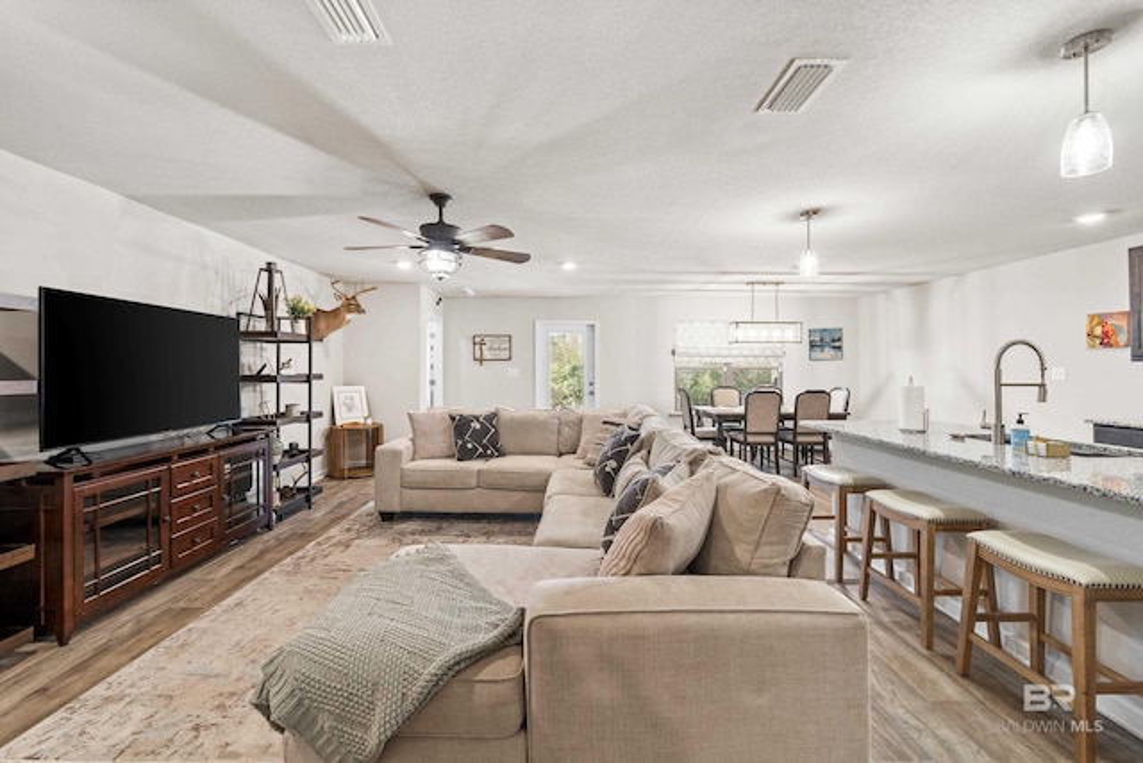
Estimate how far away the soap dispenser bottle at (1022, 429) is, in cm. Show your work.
Edges: (1024, 414), (1015, 449)
Real size ≈ 16.5 cm
Size in pixels = √((1024 - 1015)² + (449 - 414)²) = 36 px
Focal length ≈ 560 px
Distance from the camera = focal length × real size / size in pixels = 560 × 16.5 / 36 = 256.7 cm
